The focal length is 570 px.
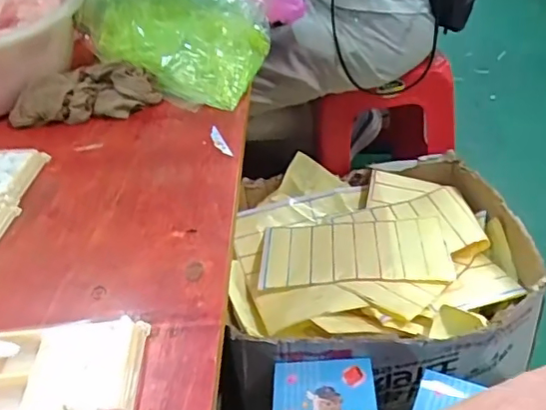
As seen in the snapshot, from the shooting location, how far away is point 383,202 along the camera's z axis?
1.112m

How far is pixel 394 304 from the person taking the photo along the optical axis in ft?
2.971

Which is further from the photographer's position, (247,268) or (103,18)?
(247,268)

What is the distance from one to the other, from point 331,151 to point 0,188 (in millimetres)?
790

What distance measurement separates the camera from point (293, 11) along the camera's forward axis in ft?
2.501

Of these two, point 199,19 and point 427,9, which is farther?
point 427,9

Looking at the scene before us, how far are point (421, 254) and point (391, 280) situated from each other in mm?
99

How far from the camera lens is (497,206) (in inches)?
40.81

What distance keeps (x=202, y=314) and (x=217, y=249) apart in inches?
2.49

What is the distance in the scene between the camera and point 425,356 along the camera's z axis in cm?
83.8

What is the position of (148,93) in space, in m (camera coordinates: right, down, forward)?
(-0.133, -0.119, 0.610)

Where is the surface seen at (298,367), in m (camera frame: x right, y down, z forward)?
(0.039, 0.241, 0.840)

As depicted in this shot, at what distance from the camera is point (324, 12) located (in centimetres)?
97.9

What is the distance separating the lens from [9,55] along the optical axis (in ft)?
1.961

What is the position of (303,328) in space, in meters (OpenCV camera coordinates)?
(0.048, 0.191, 0.877)

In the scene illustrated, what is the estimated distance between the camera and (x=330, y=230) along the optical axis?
1.070 meters

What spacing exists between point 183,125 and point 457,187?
0.671 m

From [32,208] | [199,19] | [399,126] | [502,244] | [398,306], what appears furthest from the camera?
[399,126]

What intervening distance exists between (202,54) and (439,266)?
59.3cm

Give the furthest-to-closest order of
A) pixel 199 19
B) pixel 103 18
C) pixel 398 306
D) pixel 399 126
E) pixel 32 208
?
pixel 399 126 > pixel 398 306 > pixel 103 18 > pixel 199 19 > pixel 32 208

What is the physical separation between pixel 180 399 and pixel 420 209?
826 millimetres

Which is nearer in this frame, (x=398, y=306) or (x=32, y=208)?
(x=32, y=208)

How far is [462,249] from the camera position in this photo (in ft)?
3.264
